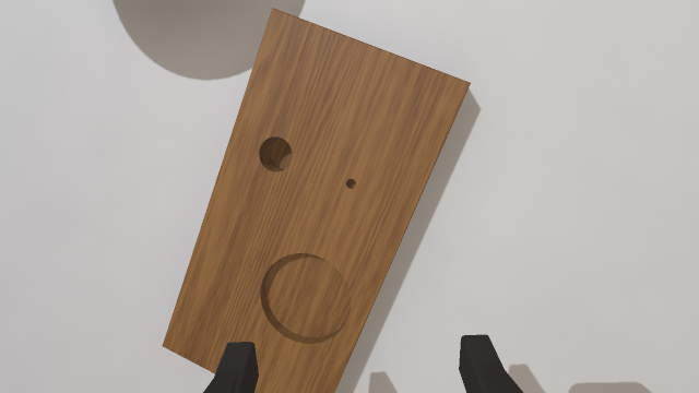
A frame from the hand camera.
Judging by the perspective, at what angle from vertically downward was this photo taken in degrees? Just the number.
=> 15
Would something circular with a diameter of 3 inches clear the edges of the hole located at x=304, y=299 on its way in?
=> no
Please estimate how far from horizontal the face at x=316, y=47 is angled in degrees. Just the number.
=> 0
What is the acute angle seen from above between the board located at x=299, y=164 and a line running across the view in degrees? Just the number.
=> 68
